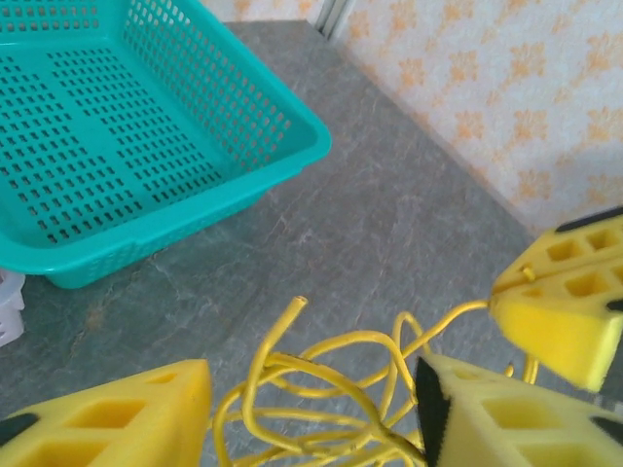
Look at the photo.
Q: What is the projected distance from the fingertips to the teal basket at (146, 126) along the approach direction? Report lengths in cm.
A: 33.4 centimetres
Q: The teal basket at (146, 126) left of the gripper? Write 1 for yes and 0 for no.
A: 1
